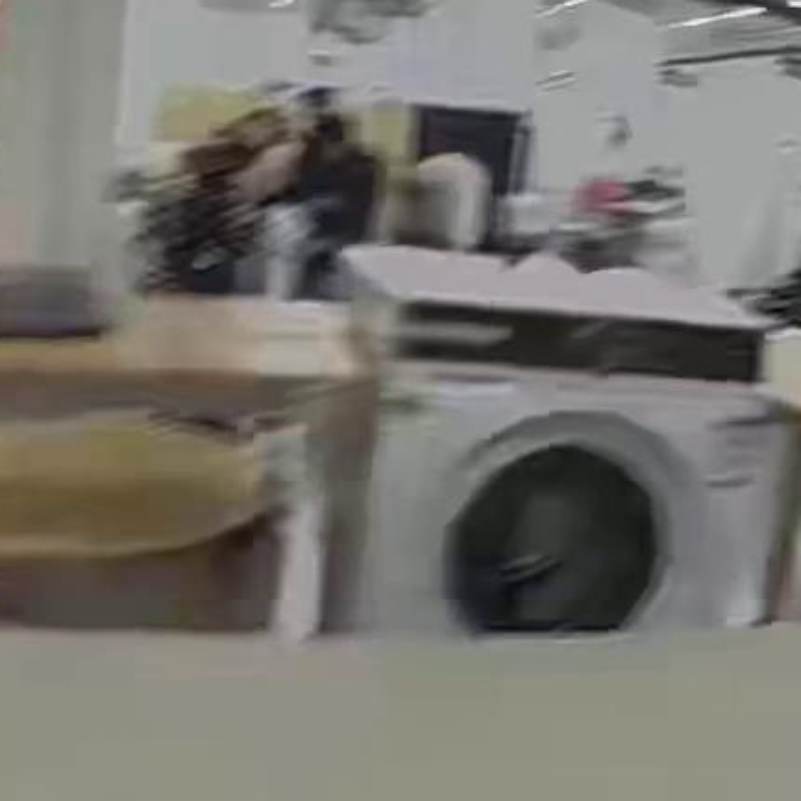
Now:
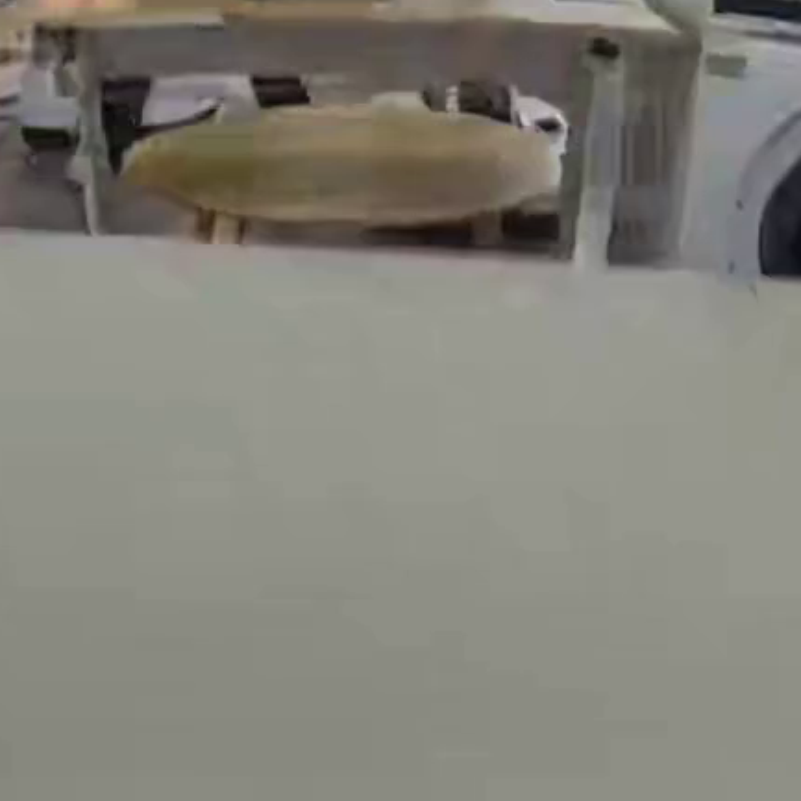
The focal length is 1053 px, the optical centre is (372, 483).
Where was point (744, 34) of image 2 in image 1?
[429, 377]
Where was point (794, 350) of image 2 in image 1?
[444, 720]
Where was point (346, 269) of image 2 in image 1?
[37, 650]
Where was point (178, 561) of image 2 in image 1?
out of view
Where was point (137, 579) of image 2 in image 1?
out of view
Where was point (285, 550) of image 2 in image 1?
out of view
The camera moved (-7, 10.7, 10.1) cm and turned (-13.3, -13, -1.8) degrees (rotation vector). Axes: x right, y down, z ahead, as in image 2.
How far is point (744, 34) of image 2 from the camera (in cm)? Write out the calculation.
Same point in image 1: (429, 377)
Lens distortion: too large to triangulate
Estimated depth ≈ 119.4 cm
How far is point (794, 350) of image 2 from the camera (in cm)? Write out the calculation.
Same point in image 1: (444, 720)
Lens distortion: too large to triangulate
Estimated depth ≈ 78.2 cm
